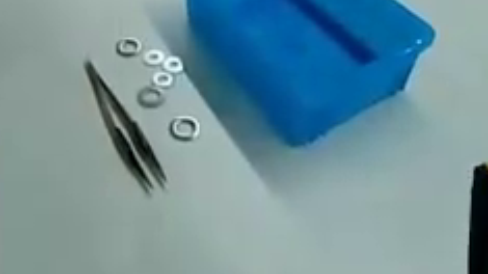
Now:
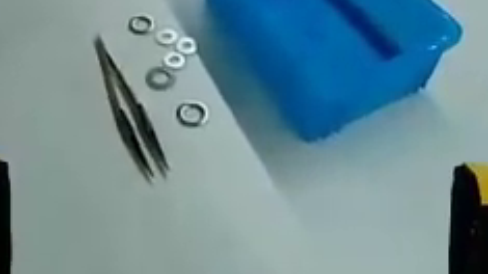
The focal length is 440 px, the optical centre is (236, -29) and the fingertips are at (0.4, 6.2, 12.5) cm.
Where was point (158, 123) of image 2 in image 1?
[153, 139]
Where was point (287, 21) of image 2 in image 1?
[268, 36]
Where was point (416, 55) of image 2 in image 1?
[392, 59]
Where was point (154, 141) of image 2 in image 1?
[151, 155]
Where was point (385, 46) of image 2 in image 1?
[362, 53]
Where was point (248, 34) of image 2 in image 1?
[231, 50]
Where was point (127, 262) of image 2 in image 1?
[131, 271]
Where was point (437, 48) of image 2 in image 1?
[412, 52]
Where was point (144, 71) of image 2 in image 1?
[135, 91]
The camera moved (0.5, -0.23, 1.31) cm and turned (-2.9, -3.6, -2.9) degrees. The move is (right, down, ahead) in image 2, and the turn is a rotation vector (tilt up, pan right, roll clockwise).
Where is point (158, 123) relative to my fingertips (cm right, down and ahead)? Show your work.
In image 1: (153, 139)
Lens distortion: too large to triangulate
Depth ~ 25.3 cm
Right of the camera ~ -4.7 cm
Down from the camera ~ 9.2 cm
Offset = (right, down, depth) - fingertips = (-4.7, 9.2, 25.3) - (0.4, 6.2, 12.5) = (-5.1, 3.0, 12.8) cm
Between the fingers? no
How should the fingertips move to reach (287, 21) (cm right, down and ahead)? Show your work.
In image 1: (268, 36)
Lens distortion: small
Corrected for the turn = (268, 36) rotated by (2.9, 3.6, 2.9) degrees = (293, 16)
Disparity in x = 293 - 287 = 6 px, too small to triangulate
Depth ~ 33.4 cm
Right of the camera = (x - centre x) * depth / focal length = (287 - 236) * 33.4 / 440 = 3.9 cm
Down from the camera = (y - centre y) * depth / focal length = (21 - (-29)) * 33.4 / 440 = 3.8 cm
Offset = (right, down, depth) - fingertips = (3.9, 3.8, 33.4) - (0.4, 6.2, 12.5) = (3.5, -2.4, 20.9) cm
Between the fingers? no
